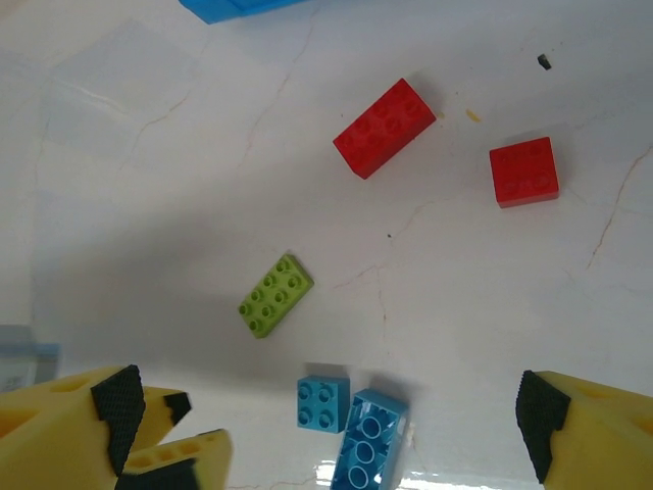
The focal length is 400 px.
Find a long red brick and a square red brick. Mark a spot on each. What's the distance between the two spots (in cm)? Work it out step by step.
Long red brick: at (385, 128), depth ~ 26.6 cm
Square red brick: at (523, 172), depth ~ 22.1 cm
Gap across the image ~ 8.0 cm
Depth gap = 26.6 - 22.1 = 4.5 cm
Total distance = sqrt(gap across the image**2 + depth gap**2) = sqrt(8.0**2 + 4.5**2) = 9.2 cm
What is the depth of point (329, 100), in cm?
31.3
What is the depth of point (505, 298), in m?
0.23
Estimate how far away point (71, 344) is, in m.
0.45
